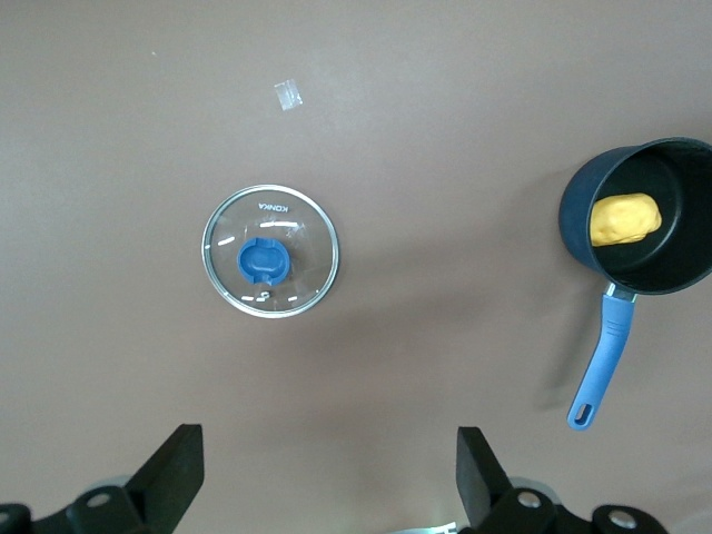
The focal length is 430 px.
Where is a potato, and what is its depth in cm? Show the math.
Pixel: (625, 218)
Edge pixels: (621, 194), (627, 243)
Size in the image = √((627 − 621)² + (243 − 194)²) = 49 px
True size ≈ 5.8 cm
Depth = focal length × true size ÷ size in the image = 430 × 5.8 ÷ 49 = 50.9 cm
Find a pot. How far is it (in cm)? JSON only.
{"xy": [668, 261], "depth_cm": 52.2}
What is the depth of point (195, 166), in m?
0.523
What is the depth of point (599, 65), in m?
0.499
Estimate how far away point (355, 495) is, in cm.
63.6
